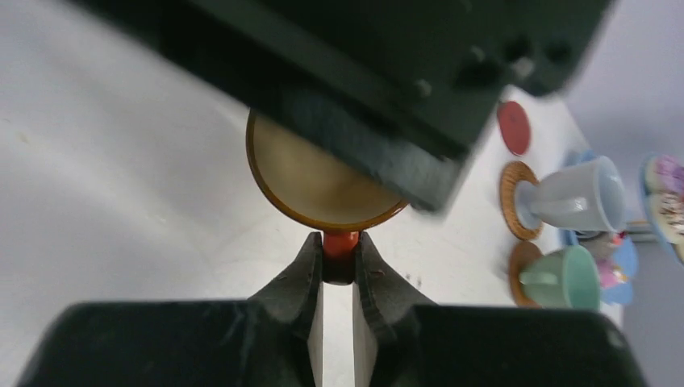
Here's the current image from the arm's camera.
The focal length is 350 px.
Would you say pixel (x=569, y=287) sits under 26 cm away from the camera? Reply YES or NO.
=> NO
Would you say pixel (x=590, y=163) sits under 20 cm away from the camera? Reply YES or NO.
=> NO
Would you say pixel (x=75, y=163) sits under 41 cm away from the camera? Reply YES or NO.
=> YES
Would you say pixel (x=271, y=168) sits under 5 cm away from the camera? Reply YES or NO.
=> NO
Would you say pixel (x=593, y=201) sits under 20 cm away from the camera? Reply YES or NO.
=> NO
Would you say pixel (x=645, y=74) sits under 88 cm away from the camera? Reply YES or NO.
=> YES
